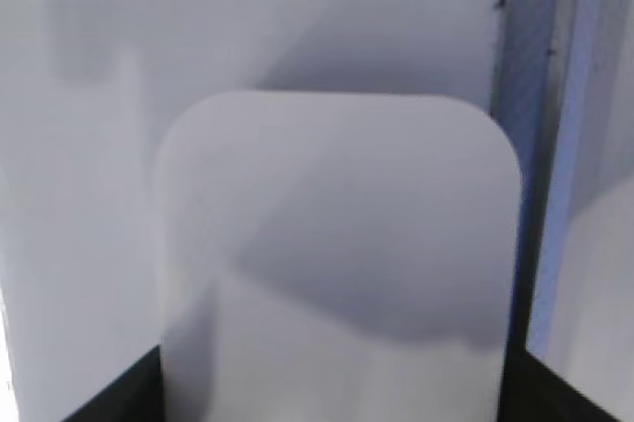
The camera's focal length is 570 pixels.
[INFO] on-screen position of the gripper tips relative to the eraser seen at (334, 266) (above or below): below
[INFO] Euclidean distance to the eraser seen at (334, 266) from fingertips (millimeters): 33
